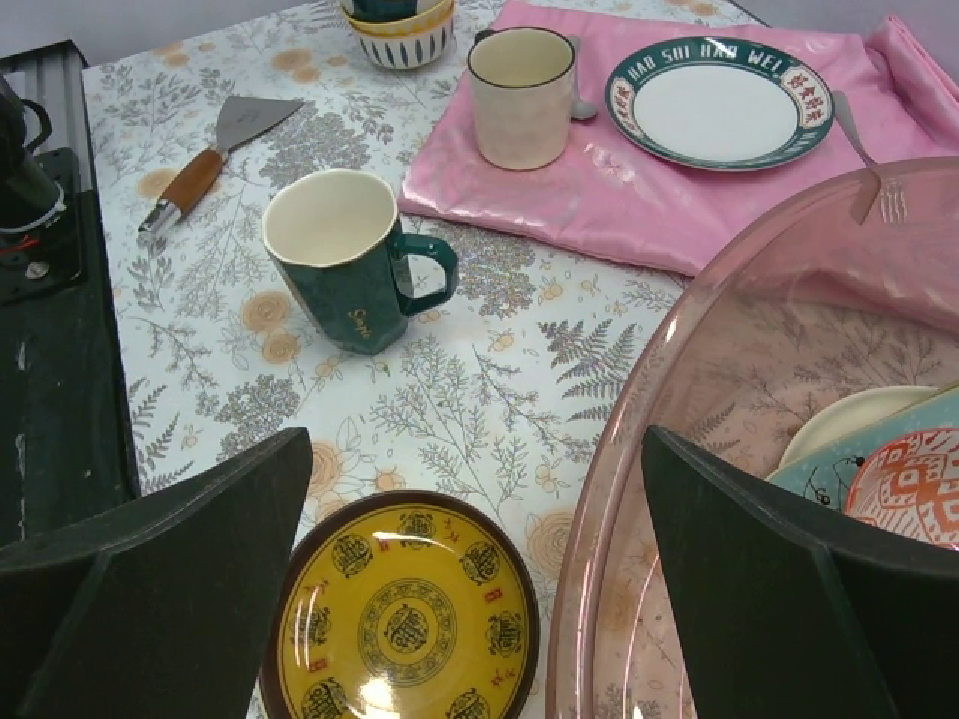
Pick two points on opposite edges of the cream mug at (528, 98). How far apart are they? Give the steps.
Physical size ≈ 8.6 cm
Edges: (473, 101), (576, 96)
Size in the image = sqrt((576 - 473)^2 + (101 - 96)^2) = 103 px
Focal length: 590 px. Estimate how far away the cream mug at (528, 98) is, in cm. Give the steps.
Distance from the camera = focal length * physical size / size in the image = 590 * 8.6 / 103 = 49.3 cm
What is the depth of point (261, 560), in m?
0.116
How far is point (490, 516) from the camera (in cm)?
36.2
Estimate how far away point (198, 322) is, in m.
0.462
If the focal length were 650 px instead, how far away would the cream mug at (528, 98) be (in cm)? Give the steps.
Distance from the camera = focal length * physical size / size in the image = 650 * 8.6 / 103 = 54.3 cm
